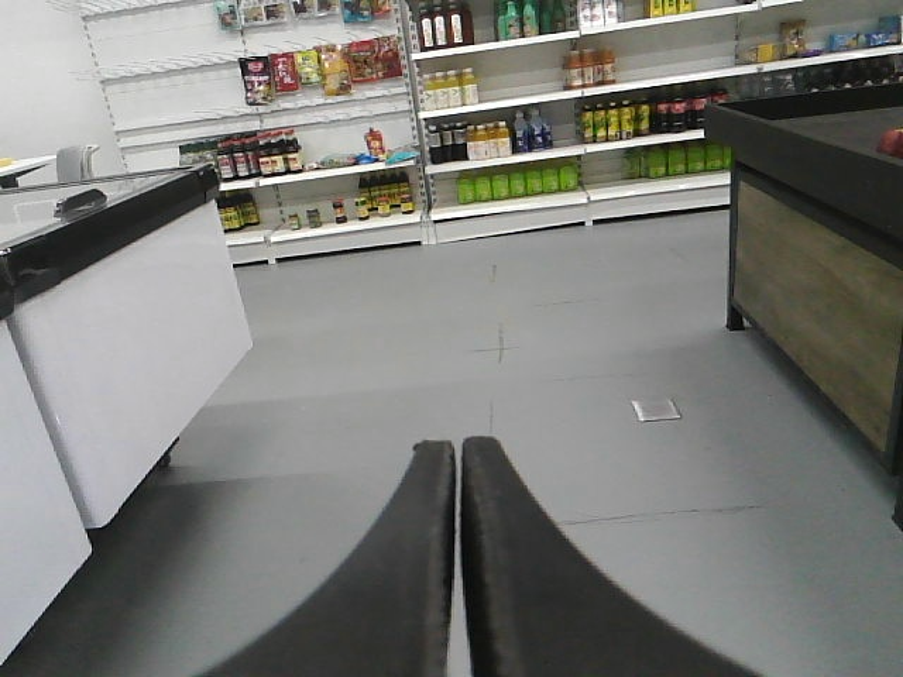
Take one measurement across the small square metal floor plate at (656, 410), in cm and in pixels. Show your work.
Real size ≈ 11.6 cm
Endpoints: (634, 410), (676, 410)
Apparent size = 676 - 634 = 42 px
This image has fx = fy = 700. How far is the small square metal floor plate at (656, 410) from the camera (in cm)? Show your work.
Depth = focal length × real size / apparent size = 700 × 11.6 / 42 = 193.3 cm
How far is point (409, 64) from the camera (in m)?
4.027
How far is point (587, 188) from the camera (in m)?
4.087
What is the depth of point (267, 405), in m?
2.362
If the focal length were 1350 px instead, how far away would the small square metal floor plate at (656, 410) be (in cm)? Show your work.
Depth = focal length × real size / apparent size = 1350 × 11.6 / 42 = 372.9 cm
